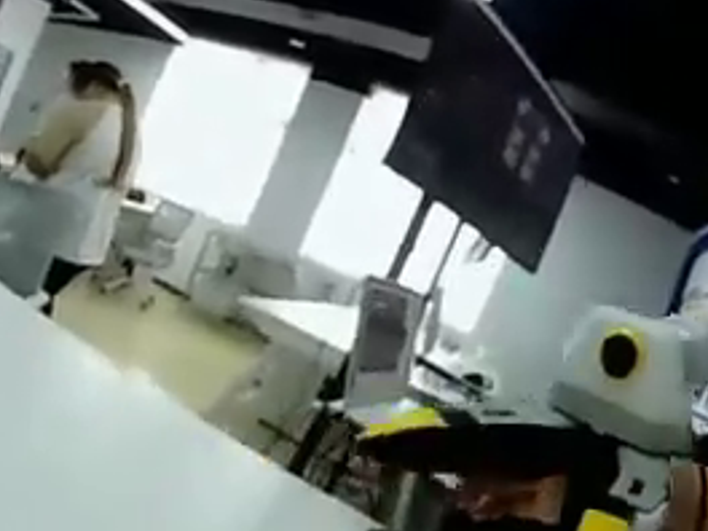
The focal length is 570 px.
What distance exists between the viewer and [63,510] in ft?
1.649

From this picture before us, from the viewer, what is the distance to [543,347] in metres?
4.598

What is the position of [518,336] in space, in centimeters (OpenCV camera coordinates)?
(141.2, 58.0, 466.1)

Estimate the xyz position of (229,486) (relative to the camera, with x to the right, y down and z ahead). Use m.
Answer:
(-0.169, 0.313, 0.746)

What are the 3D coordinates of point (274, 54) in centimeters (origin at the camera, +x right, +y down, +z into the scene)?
(-73.9, -213.2, 543.2)

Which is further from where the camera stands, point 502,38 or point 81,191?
point 81,191

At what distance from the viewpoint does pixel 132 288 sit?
4672mm

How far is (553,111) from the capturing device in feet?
3.770

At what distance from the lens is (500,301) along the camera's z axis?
4.748m

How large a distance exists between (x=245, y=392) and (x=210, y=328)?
4.741 feet

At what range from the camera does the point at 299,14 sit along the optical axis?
4448 mm

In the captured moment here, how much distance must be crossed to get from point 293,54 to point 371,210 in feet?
5.816

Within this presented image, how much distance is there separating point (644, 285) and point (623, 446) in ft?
15.988

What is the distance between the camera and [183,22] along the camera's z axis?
5443mm

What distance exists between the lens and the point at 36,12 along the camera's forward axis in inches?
214.89

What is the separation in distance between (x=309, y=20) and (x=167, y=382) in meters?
3.104

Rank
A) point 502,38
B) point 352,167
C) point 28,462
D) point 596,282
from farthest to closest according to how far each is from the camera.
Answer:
point 352,167 → point 596,282 → point 502,38 → point 28,462

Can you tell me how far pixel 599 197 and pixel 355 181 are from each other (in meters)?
2.232

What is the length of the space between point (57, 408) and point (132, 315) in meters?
3.753

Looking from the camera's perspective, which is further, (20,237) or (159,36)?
(159,36)

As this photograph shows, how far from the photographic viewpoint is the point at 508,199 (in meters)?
1.121

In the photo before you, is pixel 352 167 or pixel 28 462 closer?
pixel 28 462

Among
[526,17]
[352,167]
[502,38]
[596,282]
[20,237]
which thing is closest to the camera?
[502,38]
